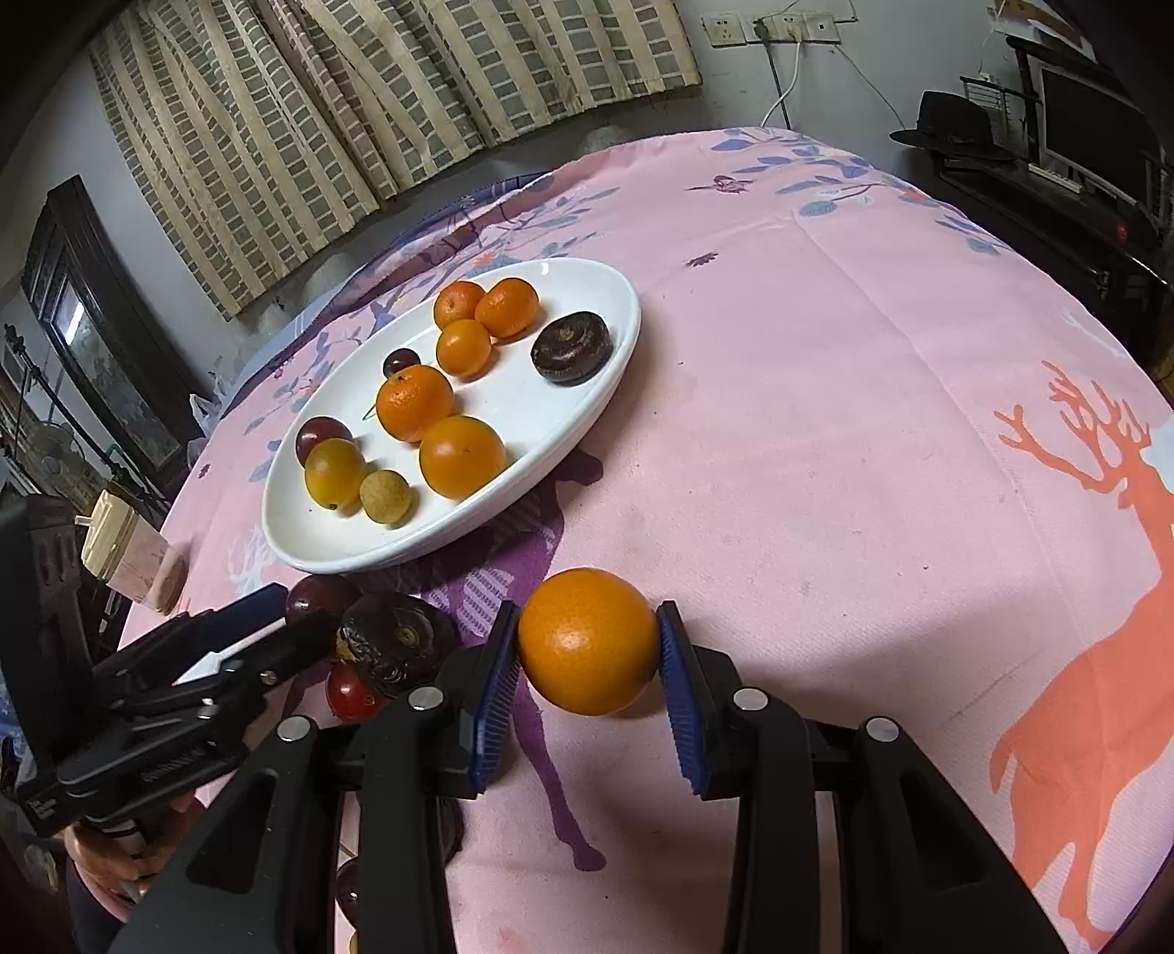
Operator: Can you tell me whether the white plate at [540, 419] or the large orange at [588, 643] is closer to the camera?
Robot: the large orange
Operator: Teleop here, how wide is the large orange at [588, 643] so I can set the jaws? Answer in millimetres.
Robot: 36 millimetres
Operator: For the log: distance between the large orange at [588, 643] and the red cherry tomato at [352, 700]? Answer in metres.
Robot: 0.106 metres
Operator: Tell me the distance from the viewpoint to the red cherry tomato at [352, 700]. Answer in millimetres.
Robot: 140 millimetres
